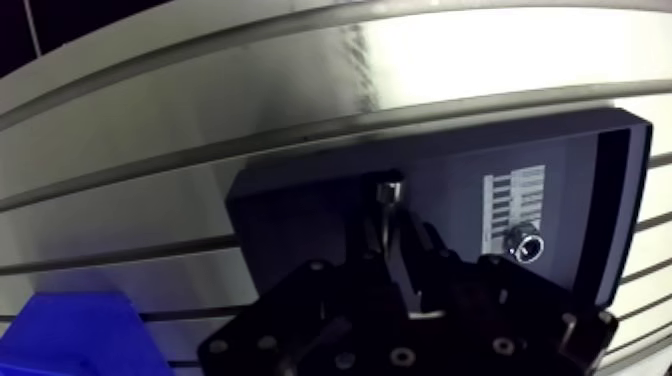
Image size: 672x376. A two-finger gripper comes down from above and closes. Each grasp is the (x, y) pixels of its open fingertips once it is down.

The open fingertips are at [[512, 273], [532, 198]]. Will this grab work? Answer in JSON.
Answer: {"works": true}

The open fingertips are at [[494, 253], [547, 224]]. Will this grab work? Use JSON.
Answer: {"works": true}

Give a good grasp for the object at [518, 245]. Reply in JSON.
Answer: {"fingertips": [[494, 261], [549, 214]]}

